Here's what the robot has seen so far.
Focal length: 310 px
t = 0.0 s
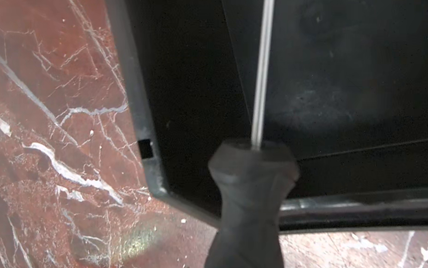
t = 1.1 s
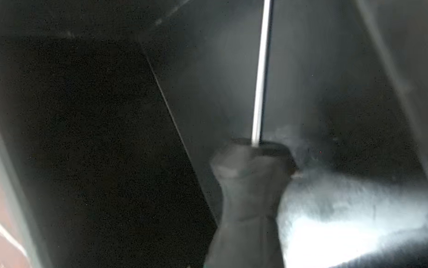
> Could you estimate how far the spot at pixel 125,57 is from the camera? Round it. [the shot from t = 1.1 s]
15 centimeters
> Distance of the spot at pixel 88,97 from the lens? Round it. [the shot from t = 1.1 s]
12 centimeters
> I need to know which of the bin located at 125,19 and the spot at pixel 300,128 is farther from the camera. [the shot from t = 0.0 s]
The spot at pixel 300,128
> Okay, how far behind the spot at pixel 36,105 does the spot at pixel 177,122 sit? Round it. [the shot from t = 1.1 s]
5 centimeters
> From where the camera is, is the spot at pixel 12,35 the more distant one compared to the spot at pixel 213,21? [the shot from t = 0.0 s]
Yes
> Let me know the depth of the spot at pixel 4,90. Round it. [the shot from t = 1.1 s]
10 centimeters
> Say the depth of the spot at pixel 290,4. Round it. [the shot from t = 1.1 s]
12 centimeters
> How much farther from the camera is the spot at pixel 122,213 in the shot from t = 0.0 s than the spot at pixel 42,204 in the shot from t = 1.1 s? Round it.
15 centimeters
